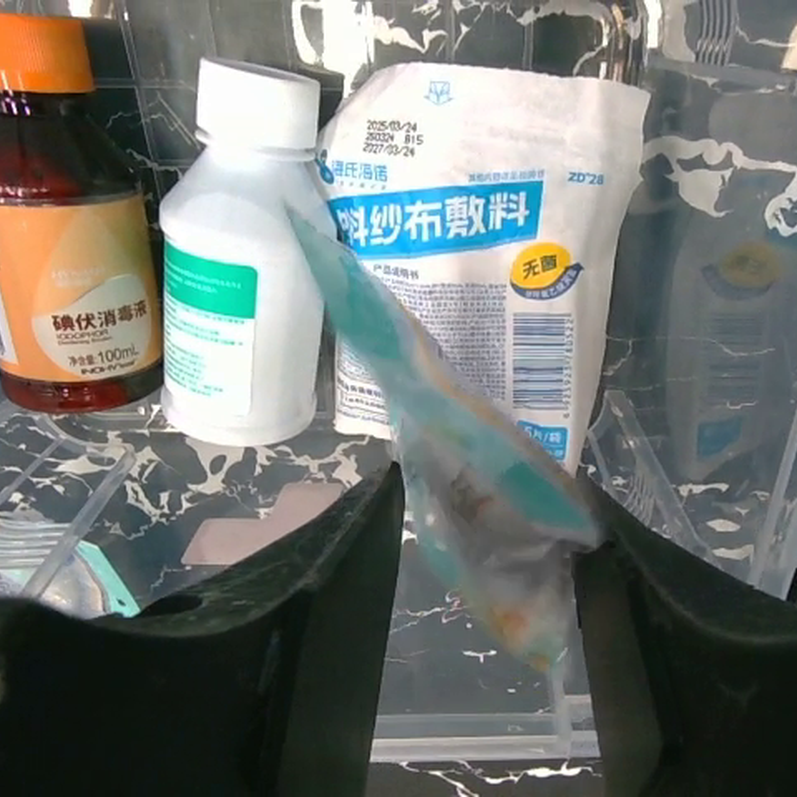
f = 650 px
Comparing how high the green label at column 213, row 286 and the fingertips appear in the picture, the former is higher.
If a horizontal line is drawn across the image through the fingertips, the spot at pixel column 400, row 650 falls below it.
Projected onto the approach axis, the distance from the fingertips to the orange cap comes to 0.074 m.
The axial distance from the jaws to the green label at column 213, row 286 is 0.047 m.
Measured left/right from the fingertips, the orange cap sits 0.106 m to the left.
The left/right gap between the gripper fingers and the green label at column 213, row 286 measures 0.069 m to the left.
